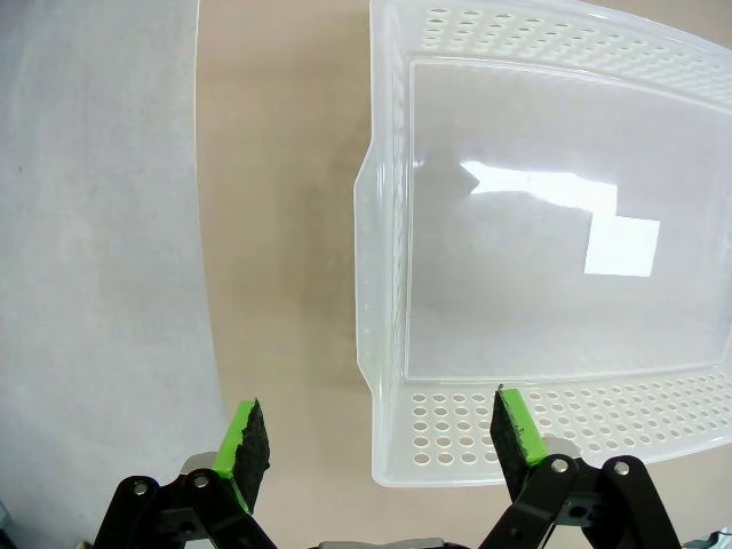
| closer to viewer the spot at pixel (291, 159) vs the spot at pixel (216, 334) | The spot at pixel (291, 159) |
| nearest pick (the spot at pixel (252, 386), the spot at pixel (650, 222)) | The spot at pixel (650, 222) |
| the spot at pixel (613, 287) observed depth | 9 inches |
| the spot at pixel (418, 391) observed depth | 9 inches |
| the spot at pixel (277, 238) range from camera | 9 inches |
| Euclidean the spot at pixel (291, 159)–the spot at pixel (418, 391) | 6 inches |
